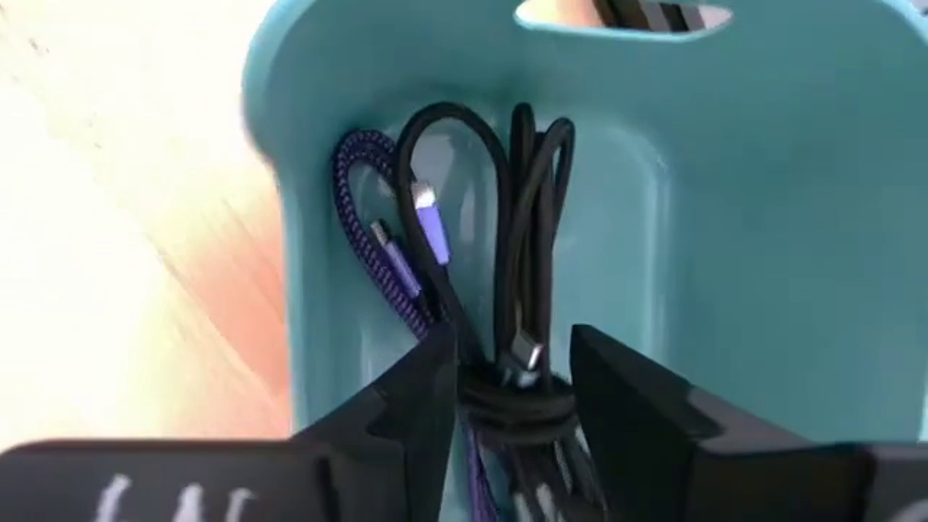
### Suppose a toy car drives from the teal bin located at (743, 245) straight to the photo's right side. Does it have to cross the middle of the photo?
no

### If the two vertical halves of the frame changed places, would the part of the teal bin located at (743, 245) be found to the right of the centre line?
no

